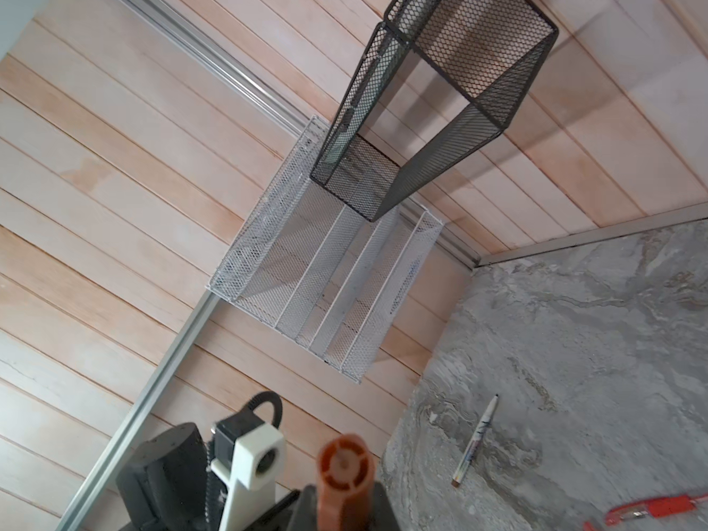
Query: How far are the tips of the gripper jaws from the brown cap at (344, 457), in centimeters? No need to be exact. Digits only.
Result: 3
